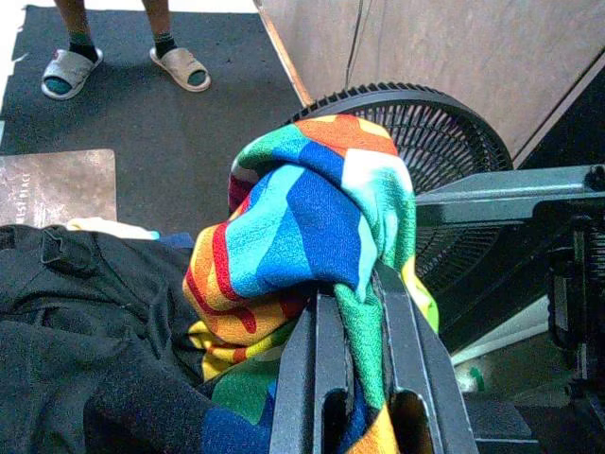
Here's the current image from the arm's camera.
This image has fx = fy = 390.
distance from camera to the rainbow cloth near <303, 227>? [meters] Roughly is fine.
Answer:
0.09 meters
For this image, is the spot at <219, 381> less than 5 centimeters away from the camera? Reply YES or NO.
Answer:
NO
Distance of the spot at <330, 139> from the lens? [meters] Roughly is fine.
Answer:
0.11 meters
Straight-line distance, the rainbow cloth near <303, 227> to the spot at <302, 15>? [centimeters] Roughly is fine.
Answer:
122 centimeters
